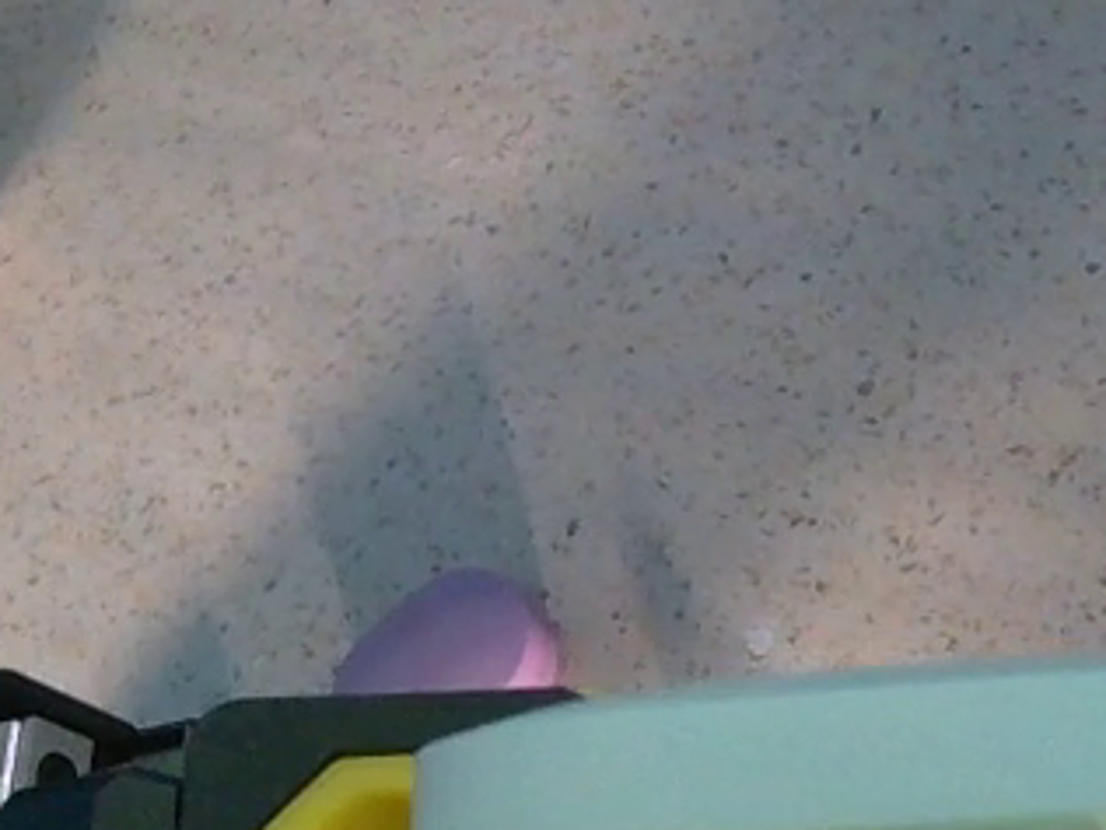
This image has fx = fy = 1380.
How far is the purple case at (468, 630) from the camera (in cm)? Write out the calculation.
Real size ~ 4.9 cm
Edges: (369, 630), (558, 630)
Apparent size = 558 - 369 = 189 px
Depth = focal length * real size / apparent size = 1380 * 4.9 / 189 = 35.8 cm
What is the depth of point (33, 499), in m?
0.444
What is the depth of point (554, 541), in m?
0.370
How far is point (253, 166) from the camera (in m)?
0.458
